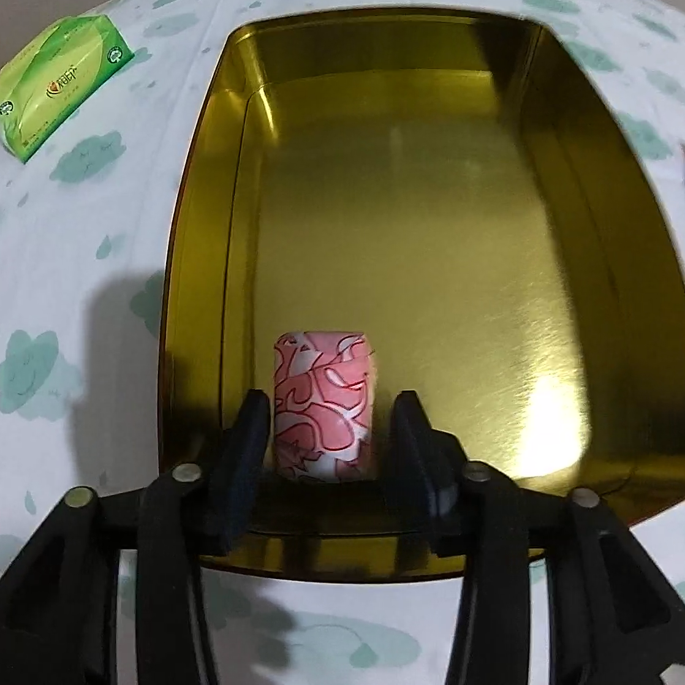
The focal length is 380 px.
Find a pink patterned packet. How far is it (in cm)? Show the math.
Location: (325, 370)
Edges: (323, 481), (324, 331)
Span in pixels = √((324 − 323)² + (481 − 331)²) = 150 px
Physical span ≈ 4.9 cm
Distance = focal length × physical span ÷ span in pixels = 380 × 4.9 ÷ 150 = 12.4 cm
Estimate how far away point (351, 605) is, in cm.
11.2
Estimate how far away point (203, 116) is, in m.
0.131
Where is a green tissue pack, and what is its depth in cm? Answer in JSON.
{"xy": [59, 69], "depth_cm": 19.9}
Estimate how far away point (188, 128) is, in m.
0.200
